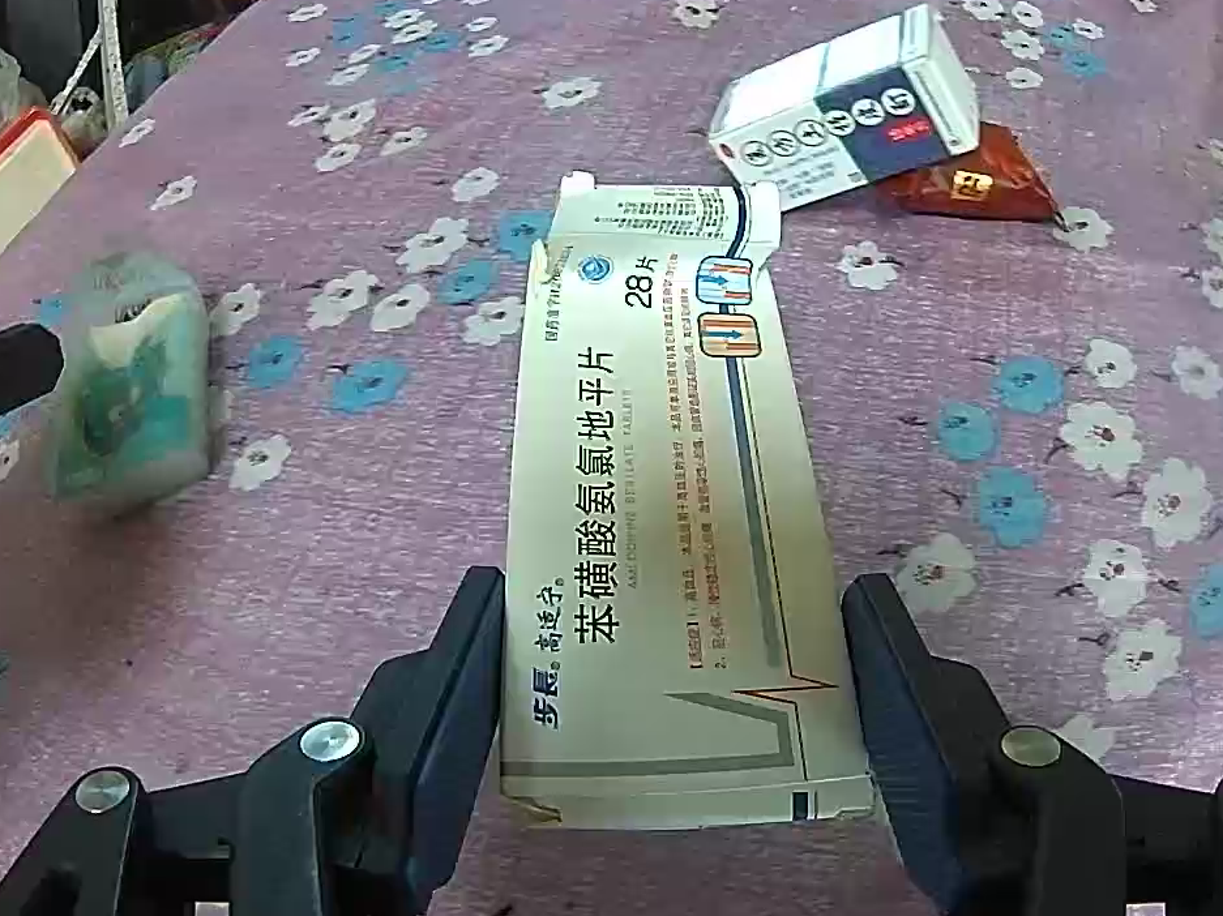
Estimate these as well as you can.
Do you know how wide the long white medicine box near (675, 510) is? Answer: My estimate is 5.0 cm.
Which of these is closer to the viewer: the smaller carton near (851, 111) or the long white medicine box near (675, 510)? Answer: The long white medicine box, by the look of it.
